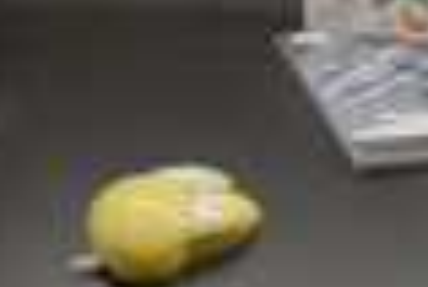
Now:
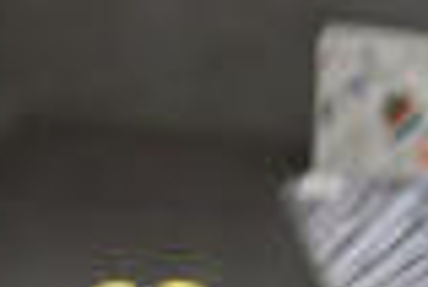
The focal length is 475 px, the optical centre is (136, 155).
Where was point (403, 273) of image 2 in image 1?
[394, 96]
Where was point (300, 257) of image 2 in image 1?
[295, 81]
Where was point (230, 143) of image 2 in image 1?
[229, 16]
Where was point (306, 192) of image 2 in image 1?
[299, 39]
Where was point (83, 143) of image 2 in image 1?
[94, 22]
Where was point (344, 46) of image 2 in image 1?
out of view
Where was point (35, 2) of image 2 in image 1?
out of view
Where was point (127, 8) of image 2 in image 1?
out of view
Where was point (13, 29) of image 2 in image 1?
out of view
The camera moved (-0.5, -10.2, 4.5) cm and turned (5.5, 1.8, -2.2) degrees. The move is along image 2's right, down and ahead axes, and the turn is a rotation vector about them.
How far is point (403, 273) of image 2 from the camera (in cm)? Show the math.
In image 1: (394, 96)
Lens distortion: too large to triangulate
Estimated depth ≈ 32.7 cm
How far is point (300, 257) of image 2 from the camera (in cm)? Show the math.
In image 1: (295, 81)
Lens distortion: too large to triangulate
Estimated depth ≈ 37.3 cm
